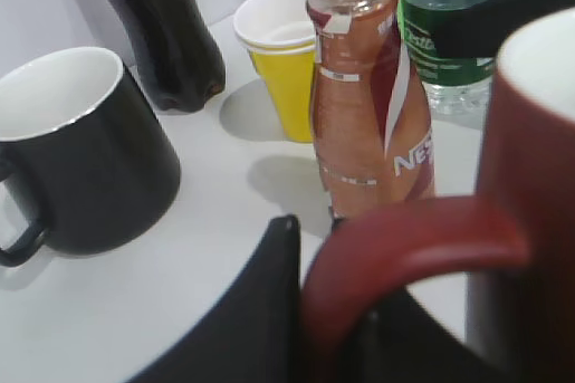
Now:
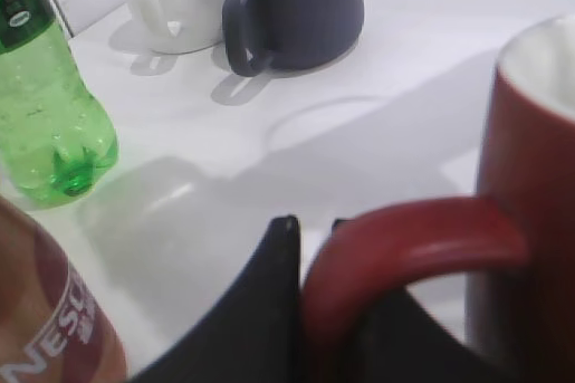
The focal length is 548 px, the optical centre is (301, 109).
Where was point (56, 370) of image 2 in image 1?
[416, 172]
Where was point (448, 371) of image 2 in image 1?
on the gripper
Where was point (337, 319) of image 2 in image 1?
on the gripper
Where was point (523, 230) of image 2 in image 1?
on the gripper
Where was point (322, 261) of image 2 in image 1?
on the gripper
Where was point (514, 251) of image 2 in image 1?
on the gripper
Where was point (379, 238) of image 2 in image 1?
on the gripper
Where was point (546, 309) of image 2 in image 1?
on the gripper
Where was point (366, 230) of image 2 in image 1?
on the gripper
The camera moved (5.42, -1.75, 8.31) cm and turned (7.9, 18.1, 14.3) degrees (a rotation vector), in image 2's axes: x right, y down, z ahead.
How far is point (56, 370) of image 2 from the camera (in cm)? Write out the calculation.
Same point in image 1: (416, 172)
Lens distortion: small
Without the rotation = (416, 172) rotated by (-7.9, -18.1, -14.3) degrees = (265, 239)
Shift in x = 265 - 56 = 209 px
Pixels from centre = 265 - 301 = -36 px
Depth = (focal length * move right - pixels from centre * move ahead) / shift = (548 * 5.42 - (-36) * 8.31) / 209 = (2970.16 - (-299.16)) / 209 = 3269.32 / 209 = 15.6 cm
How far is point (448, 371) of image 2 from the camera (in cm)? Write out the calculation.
Same point in image 1: it moves with the camera, so can't triangulate
Depth ~ 6.6 cm
